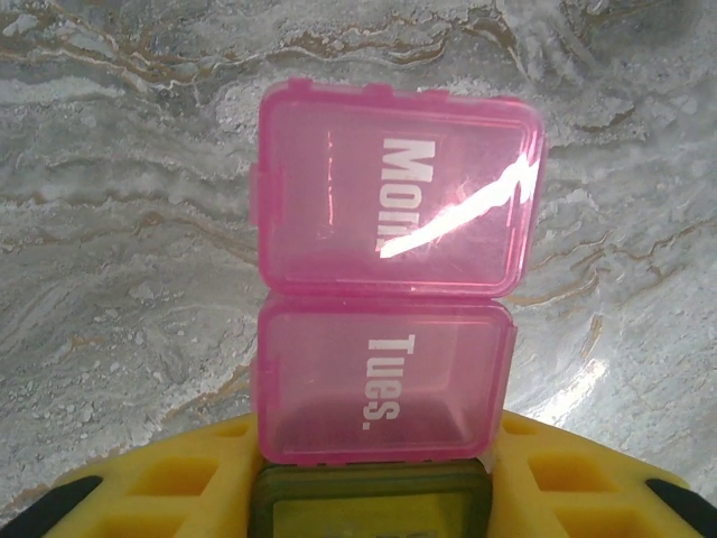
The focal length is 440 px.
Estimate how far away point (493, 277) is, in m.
0.065
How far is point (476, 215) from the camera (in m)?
0.062
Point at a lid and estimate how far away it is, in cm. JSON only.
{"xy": [397, 193], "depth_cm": 5.9}
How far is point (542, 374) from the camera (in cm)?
21.9
